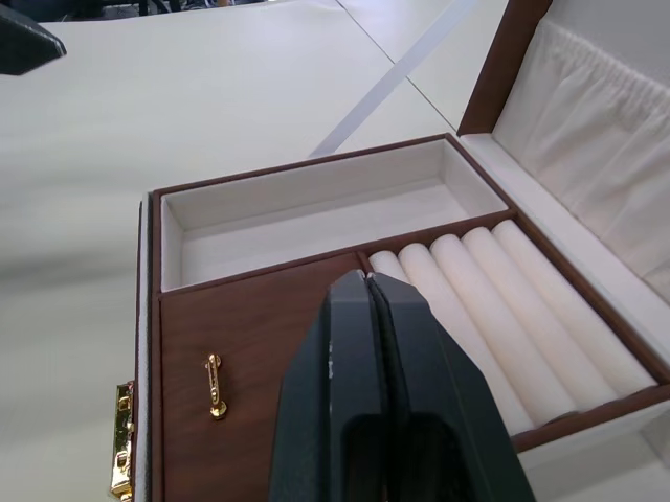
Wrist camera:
Question: Camera distance of point (x=662, y=387)?
Answer: 0.120m

Question: which is deeper point (x=352, y=14) or point (x=552, y=142)
Answer: point (x=352, y=14)

Question: Tell me the distance between the camera and point (x=522, y=87).
Answer: 0.194m

Question: What is the depth value of point (x=370, y=165)?
Answer: 0.209m

Question: camera-to-point (x=389, y=189) minus camera-to-point (x=587, y=246)?
Answer: 0.059m

